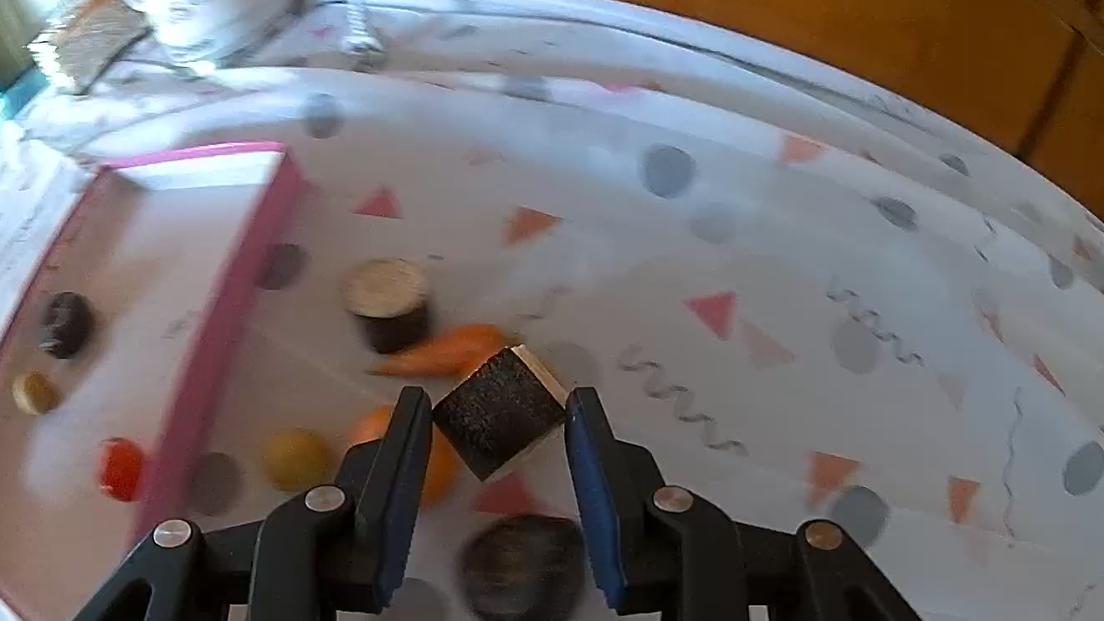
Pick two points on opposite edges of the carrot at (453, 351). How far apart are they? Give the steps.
True span ≈ 4.8 cm
Endpoints: (400, 375), (500, 331)
Span in pixels = √((500 − 400)² + (375 − 331)²) = 109 px
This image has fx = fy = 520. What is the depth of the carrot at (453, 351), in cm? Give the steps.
Distance from the camera = focal length × true span ÷ span in pixels = 520 × 4.8 ÷ 109 = 22.9 cm
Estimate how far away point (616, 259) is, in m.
0.25
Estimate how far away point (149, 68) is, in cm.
46.8
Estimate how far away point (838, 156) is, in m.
0.23
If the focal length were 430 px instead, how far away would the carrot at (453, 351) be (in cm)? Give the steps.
Distance from the camera = focal length × true span ÷ span in pixels = 430 × 4.8 ÷ 109 = 18.9 cm
